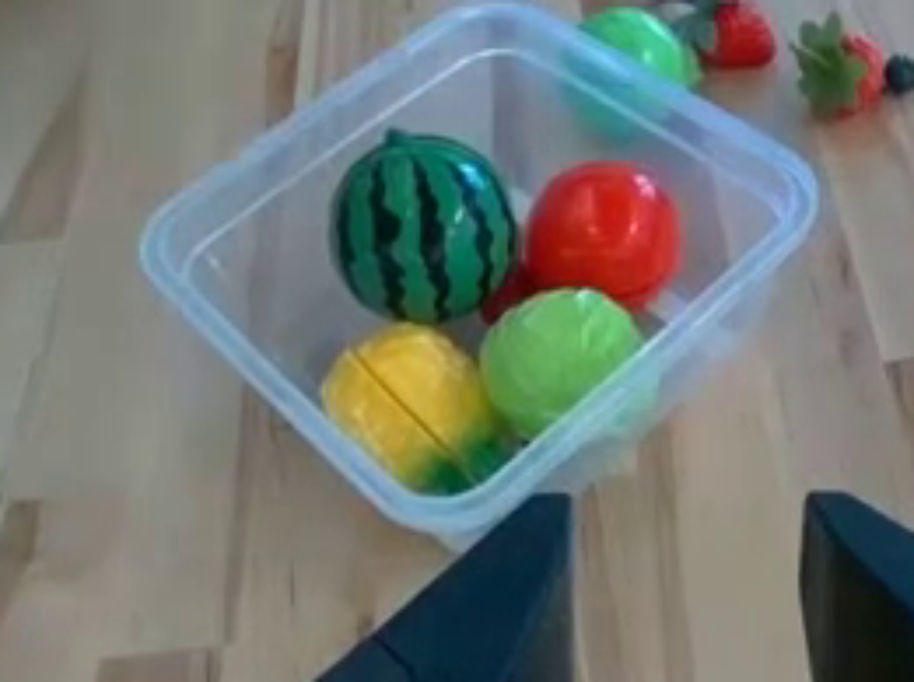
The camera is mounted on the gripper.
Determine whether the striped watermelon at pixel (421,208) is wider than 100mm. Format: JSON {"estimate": false}
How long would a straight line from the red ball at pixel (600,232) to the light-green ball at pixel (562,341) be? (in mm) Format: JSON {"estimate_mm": 49}
